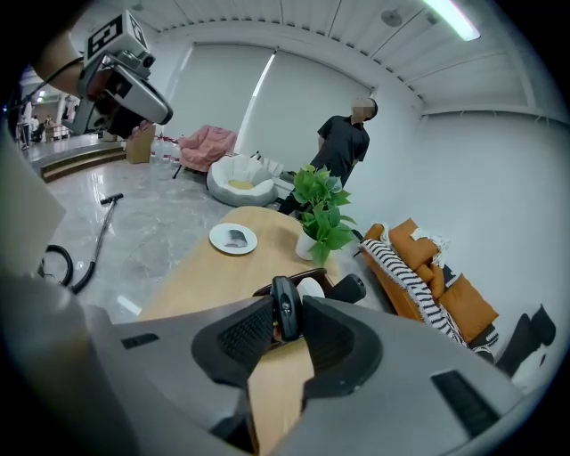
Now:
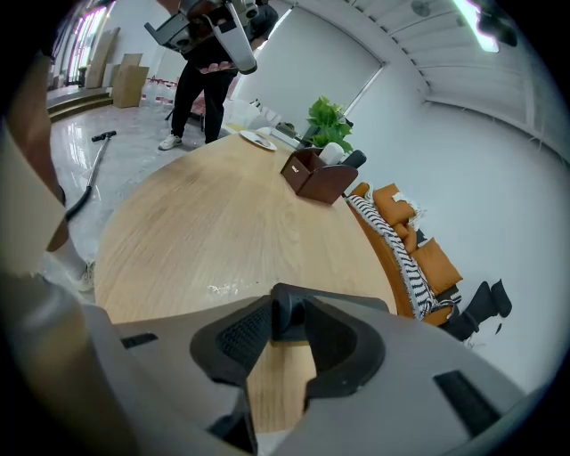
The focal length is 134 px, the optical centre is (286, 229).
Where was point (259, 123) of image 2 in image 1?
[262, 176]
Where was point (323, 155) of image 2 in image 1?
hidden
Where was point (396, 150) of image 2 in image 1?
[405, 178]
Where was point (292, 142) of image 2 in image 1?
hidden
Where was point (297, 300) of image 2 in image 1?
on the gripper
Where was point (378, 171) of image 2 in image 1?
[391, 203]
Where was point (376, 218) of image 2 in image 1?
[396, 267]
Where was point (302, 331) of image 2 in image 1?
on the gripper
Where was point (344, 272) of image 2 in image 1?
out of view
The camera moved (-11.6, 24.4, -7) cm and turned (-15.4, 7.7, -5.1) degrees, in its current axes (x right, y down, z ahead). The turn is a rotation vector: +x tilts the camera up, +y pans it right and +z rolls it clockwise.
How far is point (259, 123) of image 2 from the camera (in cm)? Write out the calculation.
Same point in image 1: (262, 176)
Lens distortion: too large to triangulate
Depth by eye ≈ 163.0 cm
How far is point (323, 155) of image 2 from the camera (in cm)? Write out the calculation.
Same point in image 1: hidden, so can't triangulate
Depth by eye ≈ 31.1 cm
